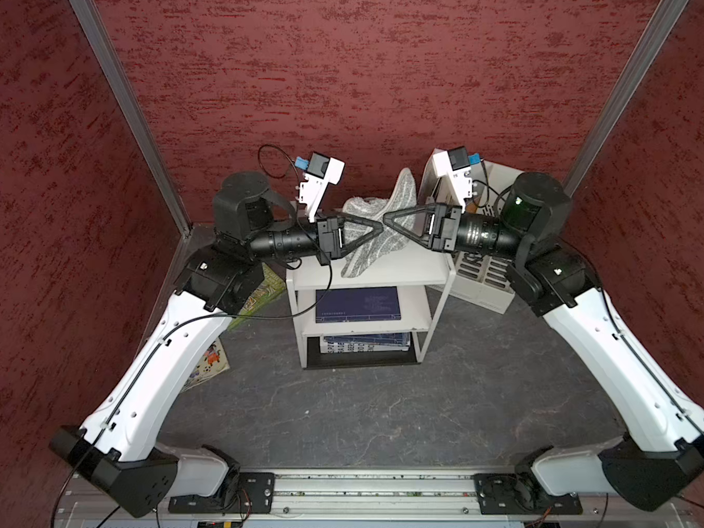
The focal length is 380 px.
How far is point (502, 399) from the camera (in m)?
0.882
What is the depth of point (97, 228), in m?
0.839
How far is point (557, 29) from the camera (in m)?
0.817
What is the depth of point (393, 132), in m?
1.012
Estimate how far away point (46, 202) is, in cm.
70.1
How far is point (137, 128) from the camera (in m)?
0.966
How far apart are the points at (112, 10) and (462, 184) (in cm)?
82.1
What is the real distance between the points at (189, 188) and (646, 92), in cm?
121.3
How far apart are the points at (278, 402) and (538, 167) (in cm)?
96.4
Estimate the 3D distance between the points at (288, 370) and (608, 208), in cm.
92.1
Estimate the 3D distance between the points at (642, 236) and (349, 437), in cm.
80.9
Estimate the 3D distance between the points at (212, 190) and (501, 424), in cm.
101.8
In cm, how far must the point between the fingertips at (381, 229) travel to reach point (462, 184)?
13.1
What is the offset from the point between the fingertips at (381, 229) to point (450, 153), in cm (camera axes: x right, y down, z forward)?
9.3, -10.1, -3.3
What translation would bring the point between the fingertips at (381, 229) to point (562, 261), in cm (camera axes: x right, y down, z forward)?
22.2, 4.7, -7.8
